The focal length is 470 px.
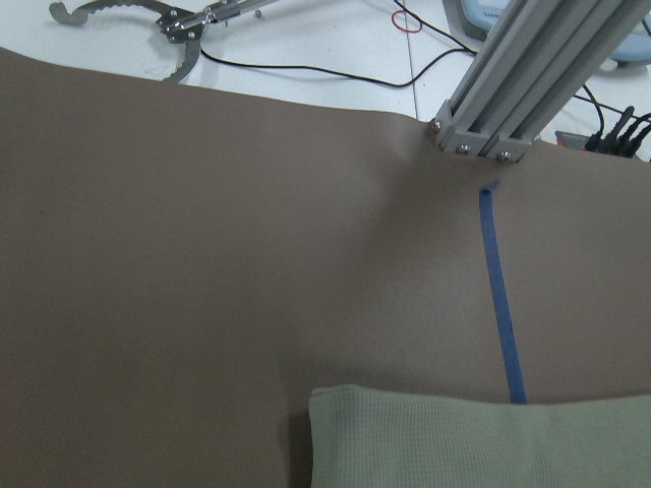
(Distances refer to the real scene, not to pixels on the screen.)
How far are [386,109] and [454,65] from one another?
132 mm

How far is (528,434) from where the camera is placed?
0.852 feet

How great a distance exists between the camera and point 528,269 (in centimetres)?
31.8

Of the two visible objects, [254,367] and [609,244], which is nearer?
[254,367]

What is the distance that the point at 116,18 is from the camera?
0.494 metres

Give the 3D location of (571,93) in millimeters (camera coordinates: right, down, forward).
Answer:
(156, -98, 300)

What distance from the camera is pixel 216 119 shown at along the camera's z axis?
1.055ft

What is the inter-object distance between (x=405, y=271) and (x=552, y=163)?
0.561ft

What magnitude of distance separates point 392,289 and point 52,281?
0.617 feet

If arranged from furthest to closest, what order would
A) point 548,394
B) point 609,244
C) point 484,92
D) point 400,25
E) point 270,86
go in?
1. point 400,25
2. point 270,86
3. point 609,244
4. point 484,92
5. point 548,394

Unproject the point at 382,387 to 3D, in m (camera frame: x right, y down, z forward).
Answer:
(0.031, 0.078, 0.260)

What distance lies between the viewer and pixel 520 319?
0.978ft

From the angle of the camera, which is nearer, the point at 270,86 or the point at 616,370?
the point at 616,370

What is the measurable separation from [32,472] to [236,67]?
411mm

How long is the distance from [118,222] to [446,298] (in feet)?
0.656

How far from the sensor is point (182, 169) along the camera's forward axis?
0.974ft

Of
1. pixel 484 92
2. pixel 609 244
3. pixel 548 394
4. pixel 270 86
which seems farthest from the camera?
pixel 270 86

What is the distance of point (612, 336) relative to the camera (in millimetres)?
308

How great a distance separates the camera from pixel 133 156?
0.294 metres

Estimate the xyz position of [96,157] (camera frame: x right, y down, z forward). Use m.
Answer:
(-0.140, -0.055, 0.288)

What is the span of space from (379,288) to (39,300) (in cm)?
18.5

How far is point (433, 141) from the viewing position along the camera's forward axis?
355 mm

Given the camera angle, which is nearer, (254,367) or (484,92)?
(254,367)
